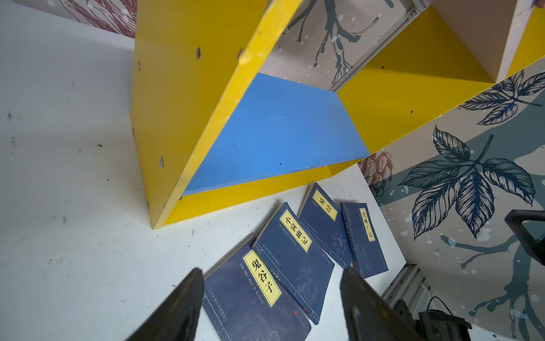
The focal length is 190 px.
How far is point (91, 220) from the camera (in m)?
0.26
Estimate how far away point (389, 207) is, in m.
0.76
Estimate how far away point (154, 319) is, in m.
0.06
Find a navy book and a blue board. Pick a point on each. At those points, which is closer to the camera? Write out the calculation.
Navy book: pixel (294, 257), depth ≈ 39.5 cm
Blue board: pixel (290, 130), depth ≈ 35.8 cm
Compare the depths: 35.8 < 39.5
Closer: blue board
